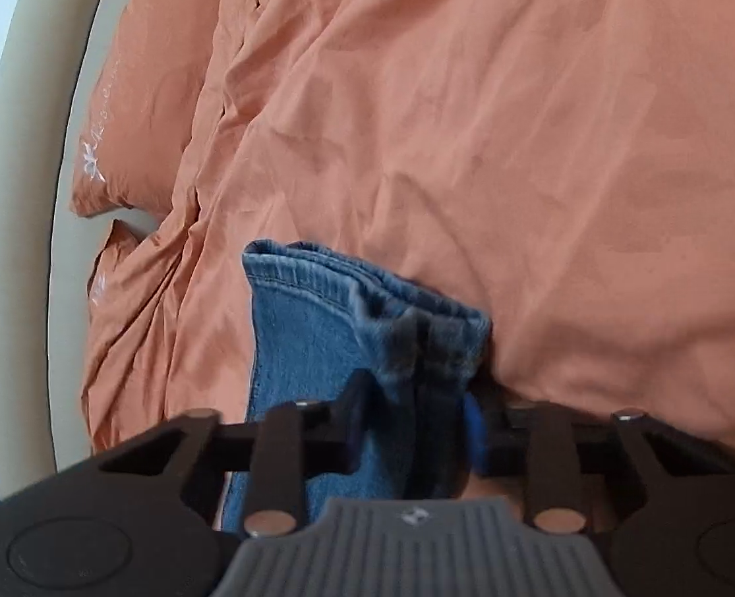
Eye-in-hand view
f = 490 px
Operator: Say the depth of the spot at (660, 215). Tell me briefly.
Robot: Roughly 7.6 cm from the viewpoint.
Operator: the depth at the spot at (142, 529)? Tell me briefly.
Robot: The depth is 5.5 cm.
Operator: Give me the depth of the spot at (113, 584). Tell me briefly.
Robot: Close to 4.5 cm.
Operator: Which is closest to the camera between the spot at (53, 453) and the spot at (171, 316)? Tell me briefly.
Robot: The spot at (171, 316) is the nearer one.
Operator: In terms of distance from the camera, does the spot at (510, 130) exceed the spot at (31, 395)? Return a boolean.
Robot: false
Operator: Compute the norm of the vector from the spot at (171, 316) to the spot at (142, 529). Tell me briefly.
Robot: Estimated: 70.9 cm.
